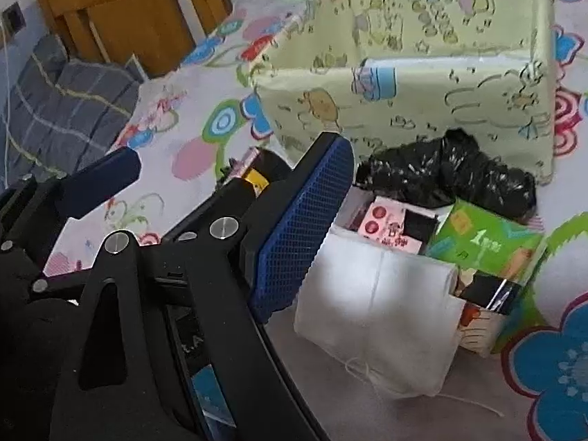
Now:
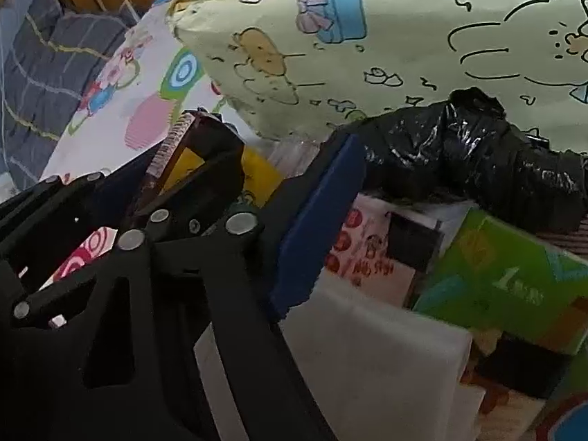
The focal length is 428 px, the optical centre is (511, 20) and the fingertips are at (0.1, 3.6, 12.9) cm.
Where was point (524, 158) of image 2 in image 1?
[489, 168]
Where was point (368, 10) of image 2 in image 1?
[398, 80]
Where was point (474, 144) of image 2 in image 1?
[459, 162]
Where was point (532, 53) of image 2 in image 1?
[493, 107]
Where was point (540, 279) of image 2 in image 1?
[499, 236]
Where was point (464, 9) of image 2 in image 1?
[454, 81]
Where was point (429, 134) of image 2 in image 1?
[431, 157]
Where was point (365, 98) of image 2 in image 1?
[389, 137]
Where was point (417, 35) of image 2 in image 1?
[426, 96]
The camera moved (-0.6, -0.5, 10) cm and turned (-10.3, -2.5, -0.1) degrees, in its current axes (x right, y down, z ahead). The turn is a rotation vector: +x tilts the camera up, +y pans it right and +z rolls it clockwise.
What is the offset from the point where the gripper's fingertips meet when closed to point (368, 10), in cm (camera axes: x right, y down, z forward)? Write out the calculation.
Match in image 1: (398, 80)
Lens distortion: small
Corrected for the turn = (398, 80) rotated by (10.3, 2.5, 0.1) degrees = (419, 2)
Disparity in x = 419 - 368 = 51 px
Pixels from centre = 419 - 511 = -92 px
Depth = (focal length * move right - pixels from centre * move ahead) / disparity = (428 * (-0.6) - (-92) * 10) / 51 = (-256.8 - (-920)) / 51 = 663.2 / 51 = 13.0 cm
Right of the camera ~ -4.5 cm
Down from the camera ~ -0.3 cm
From the fingertips = (right, down, depth) - fingertips = (-4.5, -0.3, 13.0) - (0.1, 3.6, 12.9) = (-4.6, -3.9, 0.1) cm
Between the fingers? no
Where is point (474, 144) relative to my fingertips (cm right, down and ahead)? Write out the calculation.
Match in image 1: (459, 162)
Lens distortion: too large to triangulate
Depth ~ 14.2 cm
Right of the camera = (x - centre x) * depth / focal length = (474 - 511) * 14.2 / 428 = -1.2 cm
Down from the camera = (y - centre y) * depth / focal length = (144 - 20) * 14.2 / 428 = 4.1 cm
From the fingertips = (right, down, depth) - fingertips = (-1.2, 4.1, 14.2) - (0.1, 3.6, 12.9) = (-1.3, 0.5, 1.3) cm
Between the fingers? maybe
